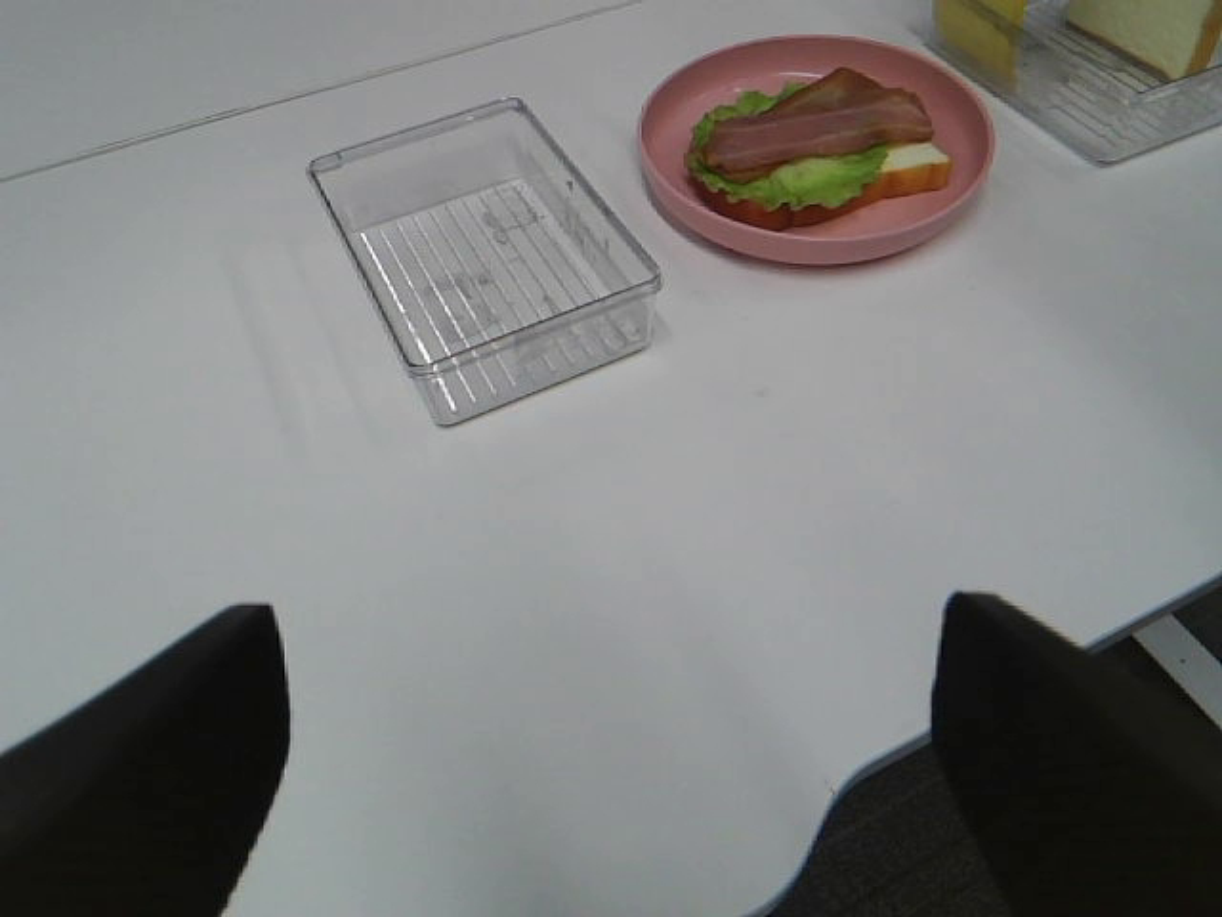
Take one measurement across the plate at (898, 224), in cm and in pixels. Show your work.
True span ≈ 20.4 cm
Edge pixels: (640, 149), (991, 149)
Apparent span = 991 - 640 = 351 px
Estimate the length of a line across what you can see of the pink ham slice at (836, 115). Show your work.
True span ≈ 13.2 cm
Edge pixels: (707, 144), (918, 97)
Apparent span = sqrt((918 - 707)^2 + (144 - 97)^2) = 216 px
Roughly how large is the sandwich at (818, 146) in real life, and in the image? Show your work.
True span ≈ 14.3 cm
Edge pixels: (693, 183), (926, 116)
Apparent span = sqrt((926 - 693)^2 + (183 - 116)^2) = 242 px
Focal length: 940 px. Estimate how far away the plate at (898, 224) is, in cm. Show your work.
Distance = focal length * true span / apparent span = 940 * 20.4 / 351 = 54.6 cm
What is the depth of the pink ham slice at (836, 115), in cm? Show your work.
Distance = focal length * true span / apparent span = 940 * 13.2 / 216 = 57.4 cm
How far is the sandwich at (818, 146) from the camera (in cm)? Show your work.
Distance = focal length * true span / apparent span = 940 * 14.3 / 242 = 55.5 cm
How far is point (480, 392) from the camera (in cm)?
46.3
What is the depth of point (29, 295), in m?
0.55
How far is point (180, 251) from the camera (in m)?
0.57
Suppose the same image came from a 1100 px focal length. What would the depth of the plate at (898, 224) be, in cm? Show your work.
Distance = focal length * true span / apparent span = 1100 * 20.4 / 351 = 63.9 cm
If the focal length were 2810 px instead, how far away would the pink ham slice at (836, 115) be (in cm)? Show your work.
Distance = focal length * true span / apparent span = 2810 * 13.2 / 216 = 171.7 cm
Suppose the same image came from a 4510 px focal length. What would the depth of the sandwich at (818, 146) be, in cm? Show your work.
Distance = focal length * true span / apparent span = 4510 * 14.3 / 242 = 266.5 cm
